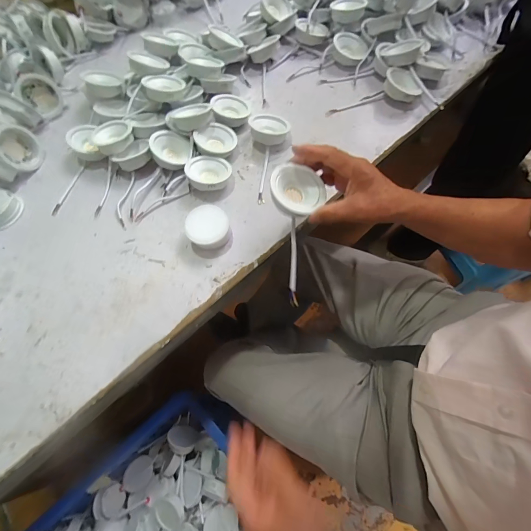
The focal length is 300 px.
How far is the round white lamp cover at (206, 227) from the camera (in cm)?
43.8
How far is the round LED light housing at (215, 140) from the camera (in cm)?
50.6
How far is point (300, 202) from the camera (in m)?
0.35
